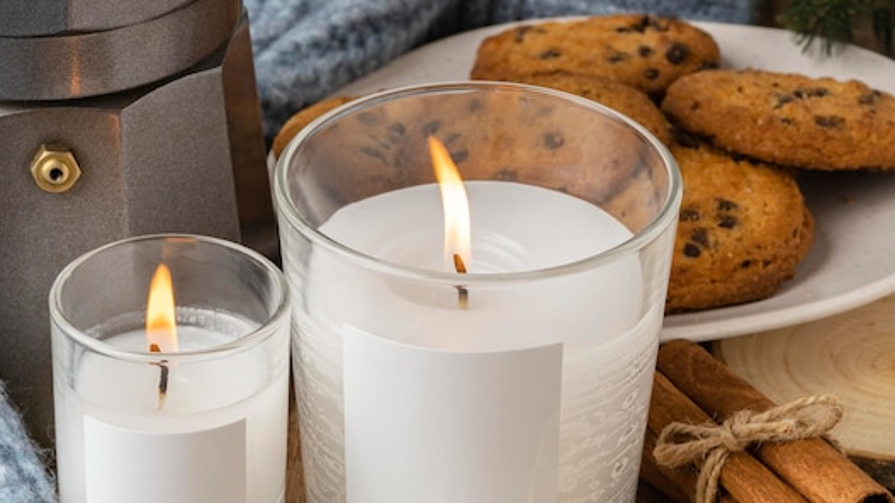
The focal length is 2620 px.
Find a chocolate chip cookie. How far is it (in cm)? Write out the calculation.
Location: (600, 50)
Opposite edges: (476, 55), (717, 48)
Size in the image = sqrt((717 - 476)**2 + (55 - 48)**2) = 241 px
True size ~ 6.6 cm
Distance = focal length * true size / size in the image = 2620 * 6.6 / 241 = 71.8 cm
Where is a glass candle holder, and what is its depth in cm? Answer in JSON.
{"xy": [474, 342], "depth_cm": 53.1}
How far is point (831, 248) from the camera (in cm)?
64.7
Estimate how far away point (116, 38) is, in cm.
57.1
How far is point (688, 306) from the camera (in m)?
0.62
